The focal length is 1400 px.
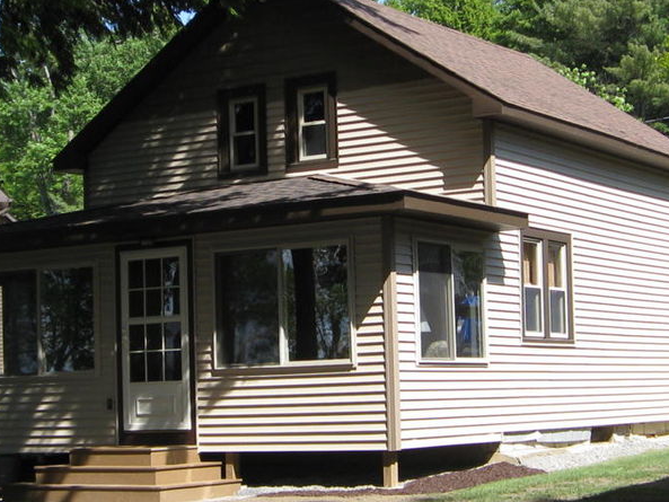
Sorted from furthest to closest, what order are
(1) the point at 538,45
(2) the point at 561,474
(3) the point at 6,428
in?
1. (1) the point at 538,45
2. (3) the point at 6,428
3. (2) the point at 561,474

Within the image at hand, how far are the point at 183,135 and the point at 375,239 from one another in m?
5.24

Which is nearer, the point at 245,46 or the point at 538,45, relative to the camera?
the point at 245,46

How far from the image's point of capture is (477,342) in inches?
719

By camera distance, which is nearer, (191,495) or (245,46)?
(191,495)

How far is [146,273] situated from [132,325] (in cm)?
73

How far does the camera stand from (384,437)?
16555 mm

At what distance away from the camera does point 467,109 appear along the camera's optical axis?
18.4 m

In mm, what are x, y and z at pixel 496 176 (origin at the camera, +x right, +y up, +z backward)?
(2128, 976, -18363)

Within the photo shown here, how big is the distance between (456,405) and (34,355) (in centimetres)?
623

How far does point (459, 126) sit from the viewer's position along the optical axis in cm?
1851

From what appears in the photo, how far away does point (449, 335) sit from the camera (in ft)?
58.0

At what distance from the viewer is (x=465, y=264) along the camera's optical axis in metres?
18.1

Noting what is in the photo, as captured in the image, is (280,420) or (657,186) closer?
(280,420)

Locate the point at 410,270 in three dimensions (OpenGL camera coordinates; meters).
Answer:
(0.92, -0.23, -17.09)

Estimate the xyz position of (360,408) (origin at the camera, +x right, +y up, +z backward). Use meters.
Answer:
(0.31, -1.89, -16.75)

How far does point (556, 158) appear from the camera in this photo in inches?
789

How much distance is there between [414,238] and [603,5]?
3942cm

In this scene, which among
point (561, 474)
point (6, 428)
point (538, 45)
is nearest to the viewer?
point (561, 474)

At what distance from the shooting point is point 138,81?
21.2 metres

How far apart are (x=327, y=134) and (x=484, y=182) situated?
256 cm

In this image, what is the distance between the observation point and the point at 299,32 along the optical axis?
1989cm

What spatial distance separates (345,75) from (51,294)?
16.9ft
